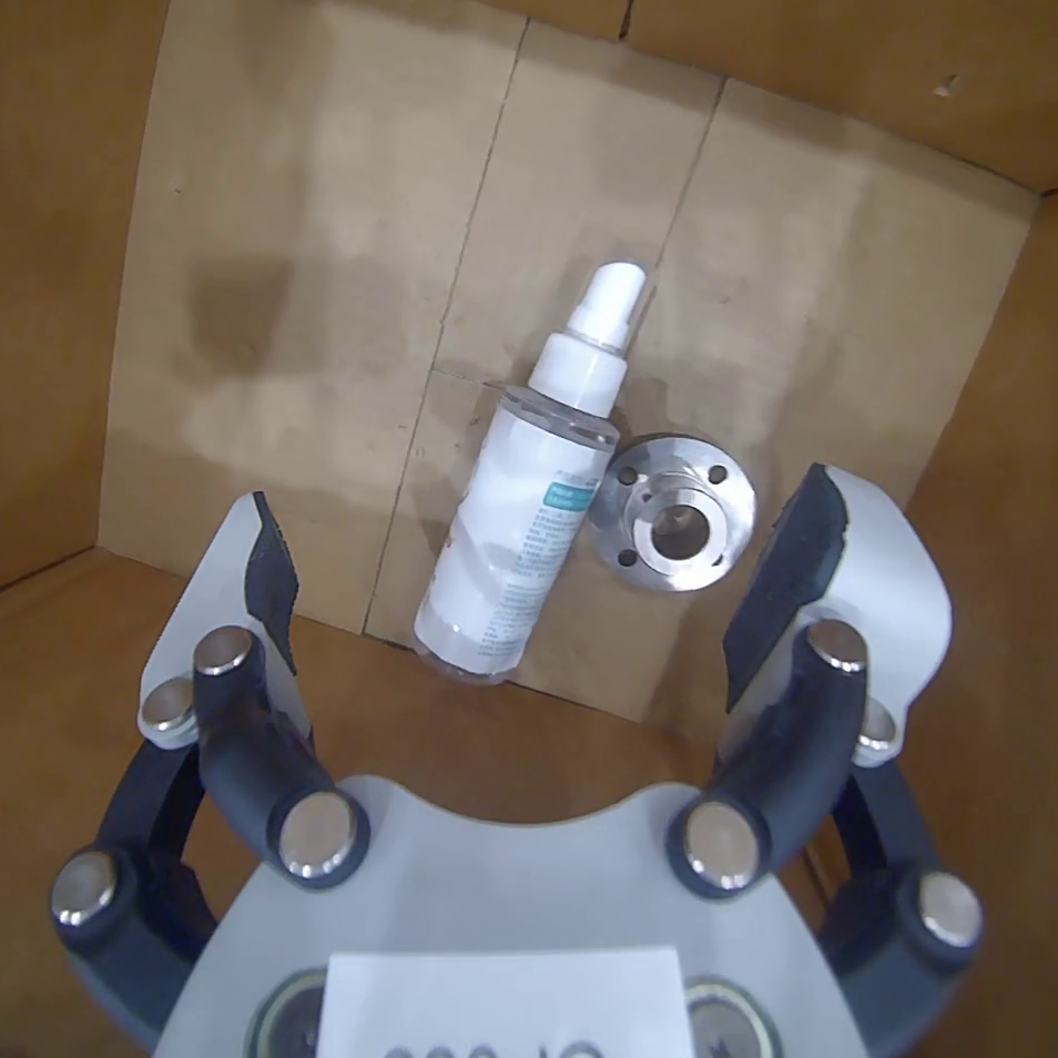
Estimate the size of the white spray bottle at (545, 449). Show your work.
Physical span ≈ 13.0 cm
Edges: (453, 667), (625, 264)
Apparent span = √((625 - 453)² + (667 - 264)²) = 438 px
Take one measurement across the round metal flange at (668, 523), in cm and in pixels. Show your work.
Physical span ≈ 5.4 cm
Edges: (638, 586), (708, 442)
Apparent span = √((708 - 638)² + (586 - 442)²) = 160 px
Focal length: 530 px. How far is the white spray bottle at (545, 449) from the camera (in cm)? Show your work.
Distance from the camera = focal length × physical span / apparent span = 530 × 13.0 / 438 = 15.7 cm
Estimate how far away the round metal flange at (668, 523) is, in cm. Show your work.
Distance from the camera = focal length × physical span / apparent span = 530 × 5.4 / 160 = 17.9 cm
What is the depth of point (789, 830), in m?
0.06
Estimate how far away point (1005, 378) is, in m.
0.15
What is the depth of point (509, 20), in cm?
14.8
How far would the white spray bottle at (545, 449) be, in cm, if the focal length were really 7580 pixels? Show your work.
Distance from the camera = focal length × physical span / apparent span = 7580 × 13.0 / 438 = 225.0 cm
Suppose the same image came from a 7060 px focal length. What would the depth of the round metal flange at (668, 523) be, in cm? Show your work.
Distance from the camera = focal length × physical span / apparent span = 7060 × 5.4 / 160 = 238.3 cm
